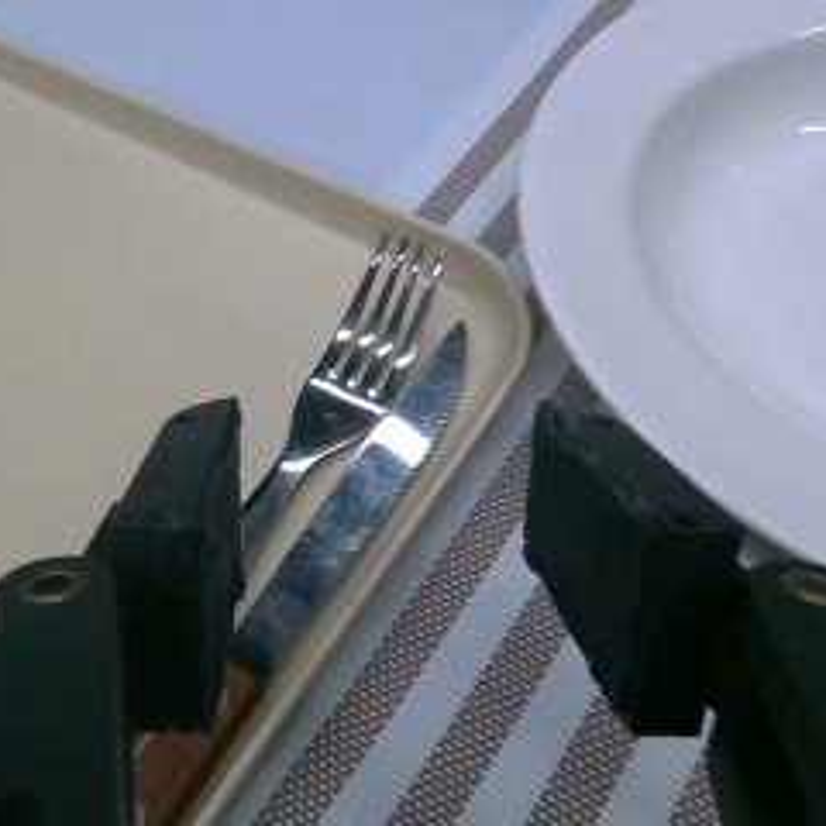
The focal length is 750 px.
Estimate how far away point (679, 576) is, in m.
0.072
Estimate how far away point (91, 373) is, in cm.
21.8
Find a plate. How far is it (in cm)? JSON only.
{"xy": [786, 166], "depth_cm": 21.9}
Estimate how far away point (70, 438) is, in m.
0.208
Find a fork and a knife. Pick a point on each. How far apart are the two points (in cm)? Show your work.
Fork: pixel (352, 387), depth ≈ 20.3 cm
Knife: pixel (180, 758), depth ≈ 15.3 cm
Difference across the image ≈ 8.7 cm
Depth difference = 20.3 - 15.3 = 5.0 cm
Straight-line distance = sqrt(difference across the image^2 + depth difference^2) = sqrt(8.7^2 + 5.0^2) = 10.0 cm
